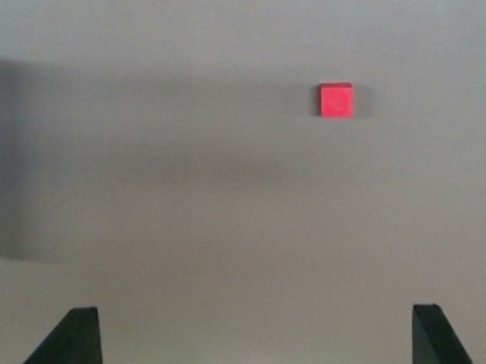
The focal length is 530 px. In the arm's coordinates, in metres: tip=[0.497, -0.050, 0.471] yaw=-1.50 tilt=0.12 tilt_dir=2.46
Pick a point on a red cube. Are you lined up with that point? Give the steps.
Red cube: pixel (336, 95)
Spot straight below the gripper: (312, 88)
Error right in the image ~ 0.027 m
Error up in the image ~ -0.003 m
Image right, in the arm's axes = (cos(yaw), sin(yaw)) = (cos(-1.50), sin(-1.50)) = (0.071, -0.997)
Image up, in the arm's axes = (-sin(yaw), cos(yaw)) = (0.997, 0.071)
Move = error right * image right + error up * image up = 0.027 * (0.071, -0.997) + (-0.003) * (0.997, 0.071) = (-0.001, -0.027) m
New position = tip + move = (0.497, -0.050) + (-0.001, -0.027) = (0.496, -0.077) m
Distance to move = sqrt((-0.001)**2 + (-0.027)**2) = 0.027 m
Lined up (within 0.02 m)? 0.027 >= 0.02, so no
